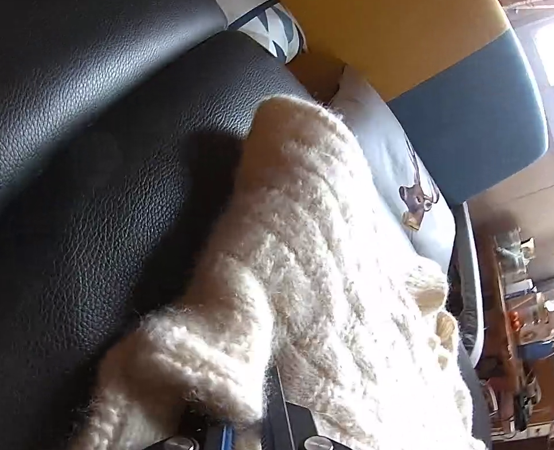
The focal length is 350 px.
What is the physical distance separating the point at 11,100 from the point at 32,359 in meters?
0.10

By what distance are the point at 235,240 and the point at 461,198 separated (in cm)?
92.6

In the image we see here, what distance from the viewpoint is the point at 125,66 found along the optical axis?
15.2 cm

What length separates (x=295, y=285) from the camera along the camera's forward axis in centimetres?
13.1

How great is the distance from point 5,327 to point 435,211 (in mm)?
796

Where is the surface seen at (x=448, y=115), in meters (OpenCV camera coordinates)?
(0.411, -0.275, 0.754)

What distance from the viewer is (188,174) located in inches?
6.17

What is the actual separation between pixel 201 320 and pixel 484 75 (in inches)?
34.14

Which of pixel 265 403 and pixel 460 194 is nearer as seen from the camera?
pixel 265 403

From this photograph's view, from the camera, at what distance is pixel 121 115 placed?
0.465 feet

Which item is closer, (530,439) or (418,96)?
(418,96)

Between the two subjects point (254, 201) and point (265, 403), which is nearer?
point (265, 403)

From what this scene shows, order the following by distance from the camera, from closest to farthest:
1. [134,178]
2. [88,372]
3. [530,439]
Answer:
1. [88,372]
2. [134,178]
3. [530,439]

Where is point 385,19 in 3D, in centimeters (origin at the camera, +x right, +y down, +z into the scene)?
(23.4, -44.3, 63.9)

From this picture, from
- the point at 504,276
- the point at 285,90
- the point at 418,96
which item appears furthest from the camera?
the point at 504,276

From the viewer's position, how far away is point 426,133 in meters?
0.79

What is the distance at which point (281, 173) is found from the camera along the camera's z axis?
15.1cm

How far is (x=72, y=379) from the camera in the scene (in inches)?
3.46

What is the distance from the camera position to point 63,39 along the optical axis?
4.99 inches

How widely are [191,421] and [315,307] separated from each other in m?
0.06

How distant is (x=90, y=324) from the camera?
100mm

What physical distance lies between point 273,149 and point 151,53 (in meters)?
0.09

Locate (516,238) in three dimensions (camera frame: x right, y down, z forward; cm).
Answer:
(92.3, 1.0, 113.9)
